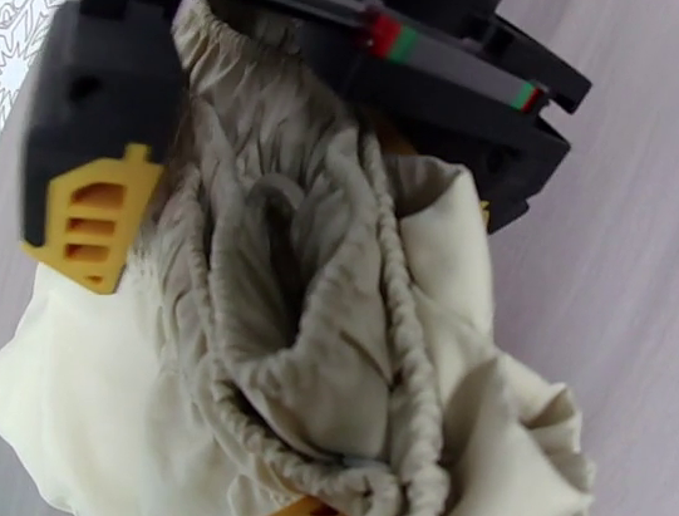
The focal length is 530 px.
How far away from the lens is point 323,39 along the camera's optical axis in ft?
0.270

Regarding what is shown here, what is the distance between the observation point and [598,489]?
135 mm

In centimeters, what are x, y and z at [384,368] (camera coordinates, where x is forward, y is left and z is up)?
(7.4, -0.6, -1.6)

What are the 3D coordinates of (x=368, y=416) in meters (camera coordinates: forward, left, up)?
(0.072, -0.004, -0.022)

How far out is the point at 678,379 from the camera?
0.427 feet

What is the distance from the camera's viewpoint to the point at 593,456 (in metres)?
0.138

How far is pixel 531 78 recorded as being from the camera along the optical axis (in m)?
0.100

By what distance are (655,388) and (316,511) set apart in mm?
113

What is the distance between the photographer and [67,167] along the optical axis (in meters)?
0.075

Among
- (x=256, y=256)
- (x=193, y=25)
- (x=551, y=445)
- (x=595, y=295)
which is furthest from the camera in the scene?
(x=595, y=295)

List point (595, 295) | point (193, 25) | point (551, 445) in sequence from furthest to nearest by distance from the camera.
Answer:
point (595, 295) → point (193, 25) → point (551, 445)

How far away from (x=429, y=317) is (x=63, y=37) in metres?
0.075

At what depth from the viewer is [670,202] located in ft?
0.457

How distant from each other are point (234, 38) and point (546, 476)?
0.108 metres

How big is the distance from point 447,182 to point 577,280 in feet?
0.272

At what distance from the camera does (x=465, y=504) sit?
0.202ft

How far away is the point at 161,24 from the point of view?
81mm

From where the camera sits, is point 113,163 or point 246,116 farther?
point 246,116

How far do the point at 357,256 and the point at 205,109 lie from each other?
0.055m

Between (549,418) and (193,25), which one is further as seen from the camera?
(193,25)

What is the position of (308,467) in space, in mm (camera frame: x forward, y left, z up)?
(71, 5, -30)
